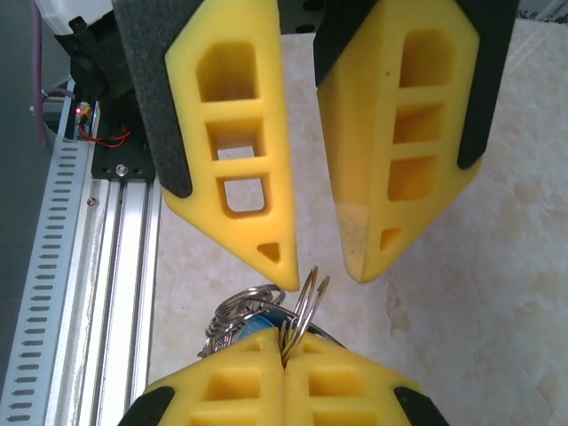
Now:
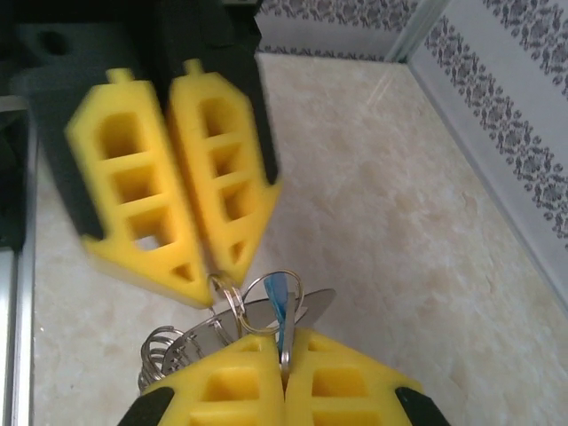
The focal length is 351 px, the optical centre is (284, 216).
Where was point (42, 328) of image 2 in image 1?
[163, 254]
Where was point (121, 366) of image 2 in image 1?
[221, 300]
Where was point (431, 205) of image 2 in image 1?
[558, 200]
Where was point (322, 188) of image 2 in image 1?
hidden
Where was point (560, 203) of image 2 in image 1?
out of view
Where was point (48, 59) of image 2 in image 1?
moved
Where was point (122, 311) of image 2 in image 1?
[228, 252]
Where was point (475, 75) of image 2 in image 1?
out of view
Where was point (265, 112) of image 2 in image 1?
moved
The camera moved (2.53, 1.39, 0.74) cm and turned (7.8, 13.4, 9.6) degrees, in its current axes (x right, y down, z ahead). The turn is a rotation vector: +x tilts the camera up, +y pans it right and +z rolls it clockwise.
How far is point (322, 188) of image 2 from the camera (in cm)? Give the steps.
In image 1: hidden, so can't triangulate
Estimated depth ≈ 53.0 cm
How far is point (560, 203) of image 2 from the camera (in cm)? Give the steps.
In image 1: out of view, so can't triangulate
Estimated depth ≈ 57.6 cm
